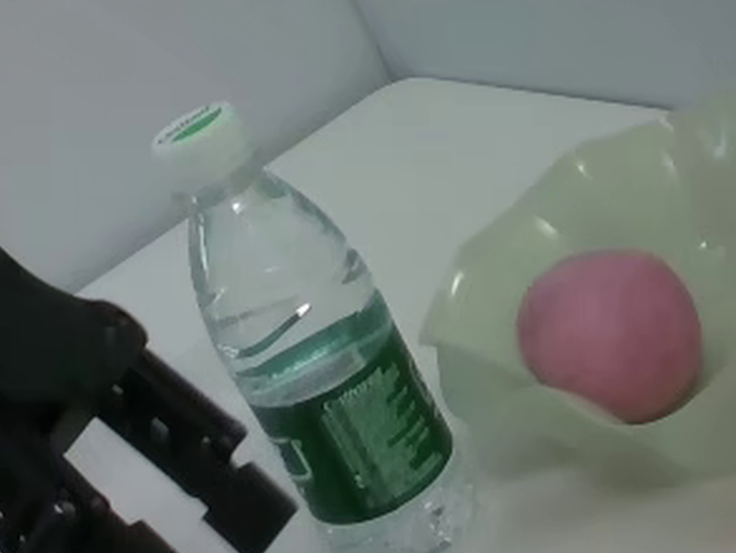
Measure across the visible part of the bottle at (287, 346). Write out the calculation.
Real span ≈ 5.7 cm
Edges: (233, 376), (381, 296)
Span in pixels = √((381 - 233)² + (376 - 296)²) = 168 px
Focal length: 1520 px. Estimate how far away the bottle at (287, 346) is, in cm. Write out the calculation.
Distance from the camera = focal length · real span / span in pixels = 1520 · 5.7 / 168 = 51.6 cm
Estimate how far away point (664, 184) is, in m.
0.625
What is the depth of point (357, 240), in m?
0.812
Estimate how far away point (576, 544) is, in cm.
51.4
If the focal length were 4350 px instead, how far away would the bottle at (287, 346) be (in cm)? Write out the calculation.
Distance from the camera = focal length · real span / span in pixels = 4350 · 5.7 / 168 = 147.6 cm
